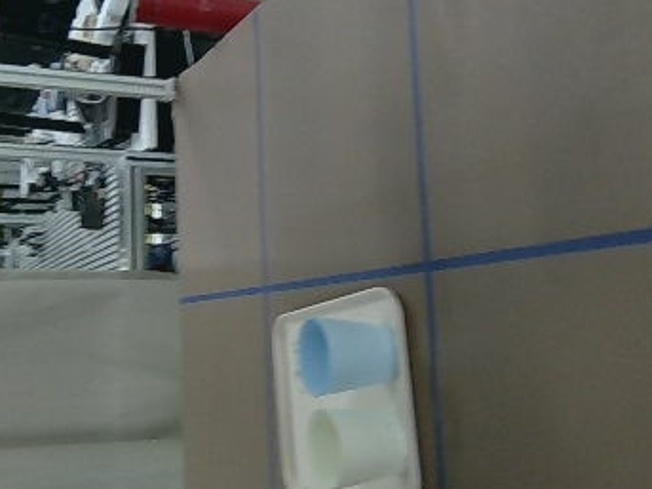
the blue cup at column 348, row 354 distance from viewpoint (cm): 83
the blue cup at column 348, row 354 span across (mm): 67
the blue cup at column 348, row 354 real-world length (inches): 4
